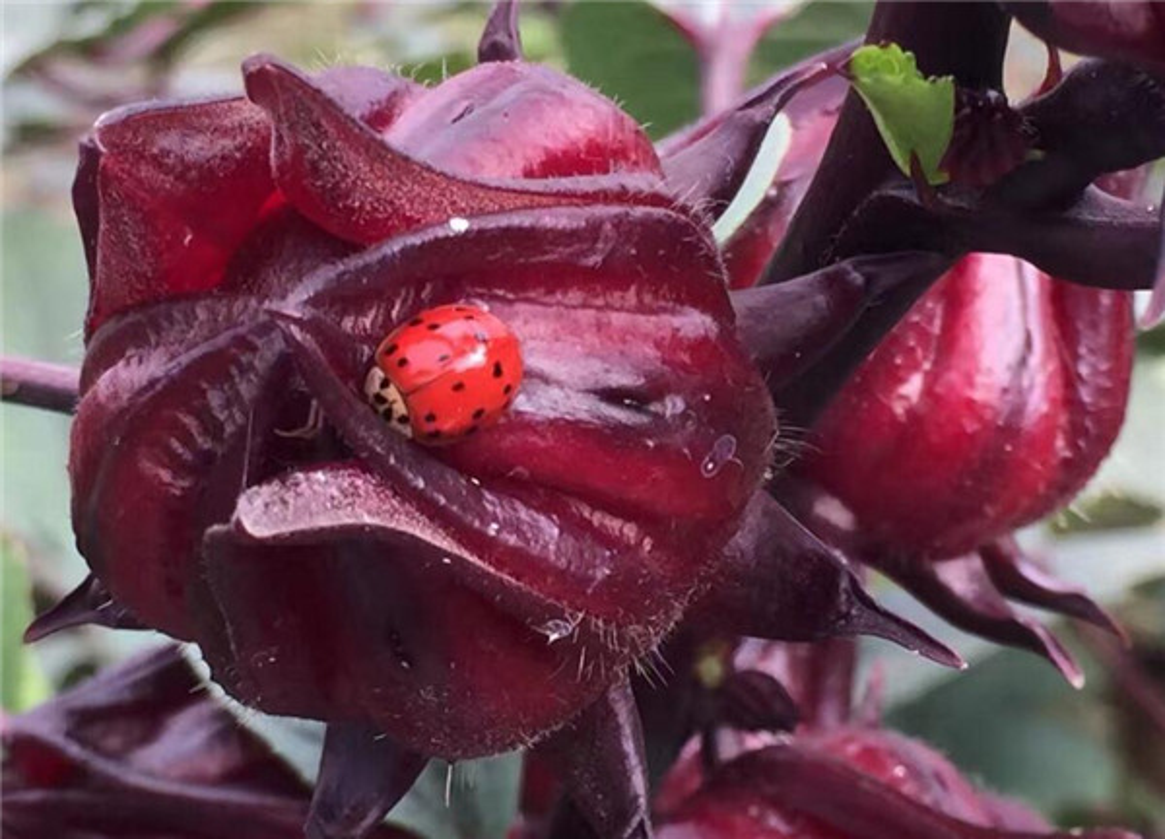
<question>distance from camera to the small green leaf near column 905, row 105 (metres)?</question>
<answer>approximately 0.126 m</answer>
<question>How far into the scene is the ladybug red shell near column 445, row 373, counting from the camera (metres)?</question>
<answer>approximately 0.113 m</answer>
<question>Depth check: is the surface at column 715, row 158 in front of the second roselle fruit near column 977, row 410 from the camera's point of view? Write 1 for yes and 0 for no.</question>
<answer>1</answer>
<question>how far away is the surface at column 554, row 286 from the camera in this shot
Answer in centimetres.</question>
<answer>approximately 12.5 cm</answer>
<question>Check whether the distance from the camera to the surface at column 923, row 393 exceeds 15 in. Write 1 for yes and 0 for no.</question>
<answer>0</answer>
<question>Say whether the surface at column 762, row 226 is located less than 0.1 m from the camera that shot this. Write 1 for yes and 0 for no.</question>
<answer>0</answer>
